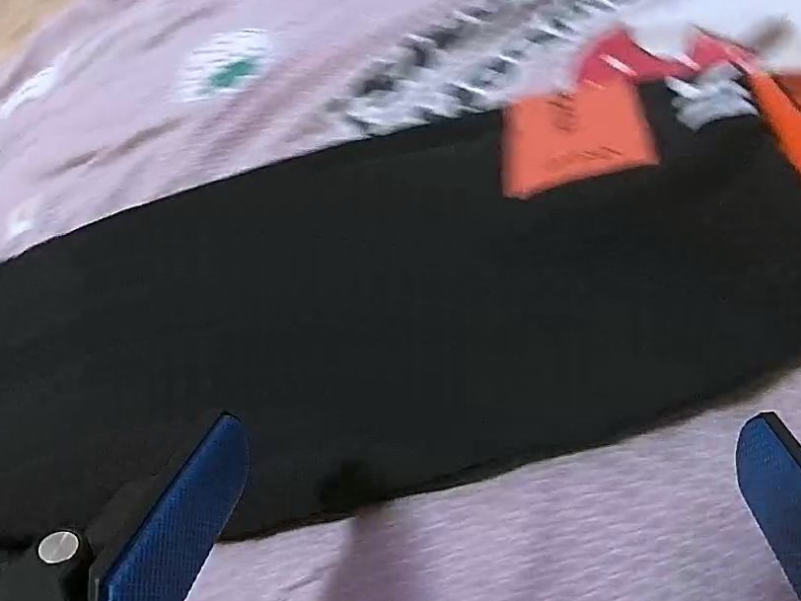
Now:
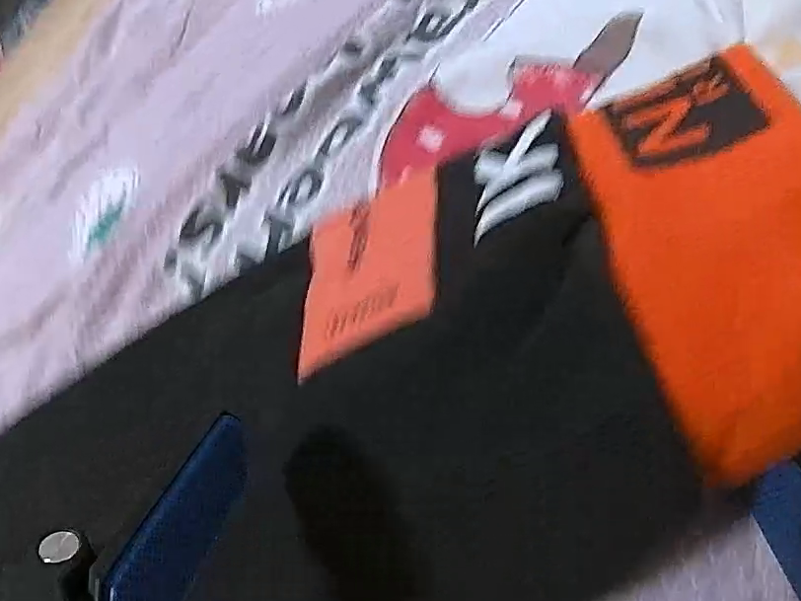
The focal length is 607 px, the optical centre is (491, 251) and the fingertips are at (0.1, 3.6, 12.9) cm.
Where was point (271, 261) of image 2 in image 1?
[466, 118]
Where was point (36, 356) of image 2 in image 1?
[126, 176]
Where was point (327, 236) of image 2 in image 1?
[529, 109]
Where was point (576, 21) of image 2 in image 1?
[741, 17]
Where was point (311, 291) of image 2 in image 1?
[519, 141]
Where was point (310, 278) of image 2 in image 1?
[514, 134]
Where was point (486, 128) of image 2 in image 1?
[672, 67]
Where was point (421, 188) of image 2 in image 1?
[622, 93]
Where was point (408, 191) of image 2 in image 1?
[609, 93]
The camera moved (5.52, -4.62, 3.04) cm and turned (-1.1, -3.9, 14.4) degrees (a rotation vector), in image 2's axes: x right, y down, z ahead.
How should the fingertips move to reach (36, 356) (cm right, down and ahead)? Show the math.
Match in image 1: (126, 176)
Lens distortion: too large to triangulate
Depth ~ 21.8 cm
Right of the camera ~ -21.0 cm
Down from the camera ~ 4.8 cm
From the fingertips = (right, down, depth) - fingertips = (-21.0, 4.8, 21.8) - (0.1, 3.6, 12.9) = (-21.1, 1.2, 8.9) cm
If I closed now, would that point be between the fingertips? no
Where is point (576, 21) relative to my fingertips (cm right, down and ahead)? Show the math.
Match in image 1: (741, 17)
Lens distortion: too large to triangulate
Depth ~ 15.3 cm
Right of the camera ~ 2.3 cm
Down from the camera ~ -6.2 cm
From the fingertips = (right, down, depth) - fingertips = (2.3, -6.2, 15.3) - (0.1, 3.6, 12.9) = (2.2, -9.8, 2.4) cm
If I closed now, would that point be between the fingertips? no
